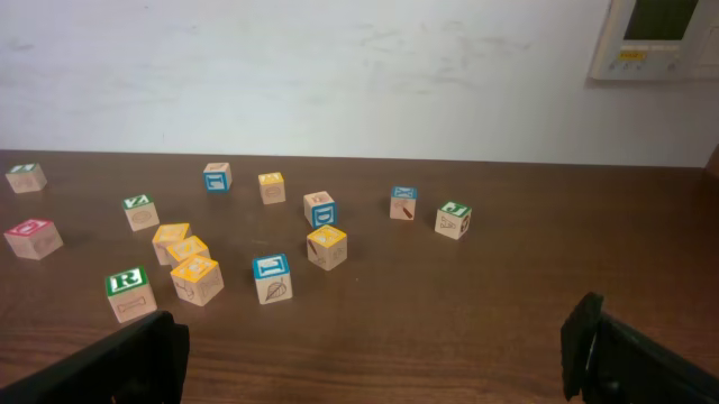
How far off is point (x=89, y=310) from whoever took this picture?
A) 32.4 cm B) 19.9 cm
A) 32.4 cm
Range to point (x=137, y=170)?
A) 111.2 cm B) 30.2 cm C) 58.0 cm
C) 58.0 cm
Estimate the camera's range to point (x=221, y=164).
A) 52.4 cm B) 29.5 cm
A) 52.4 cm
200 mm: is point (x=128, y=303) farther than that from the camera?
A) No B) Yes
B) Yes
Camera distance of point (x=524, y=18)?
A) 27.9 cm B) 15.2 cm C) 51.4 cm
C) 51.4 cm
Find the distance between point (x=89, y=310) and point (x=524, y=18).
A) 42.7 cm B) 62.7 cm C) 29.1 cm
B) 62.7 cm
